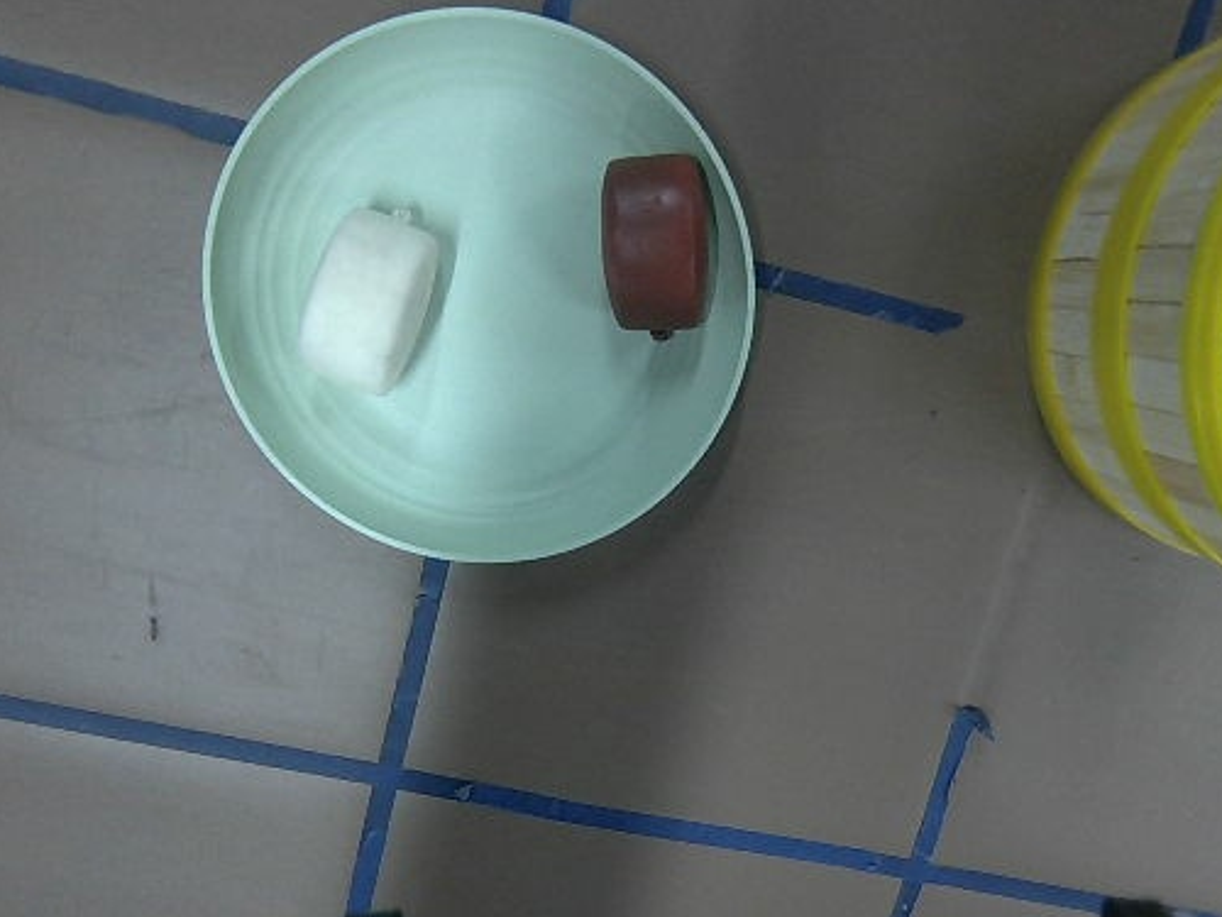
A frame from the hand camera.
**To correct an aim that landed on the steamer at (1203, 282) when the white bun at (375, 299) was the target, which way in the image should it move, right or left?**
left

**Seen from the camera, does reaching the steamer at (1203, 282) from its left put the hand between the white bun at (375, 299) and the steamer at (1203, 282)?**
yes

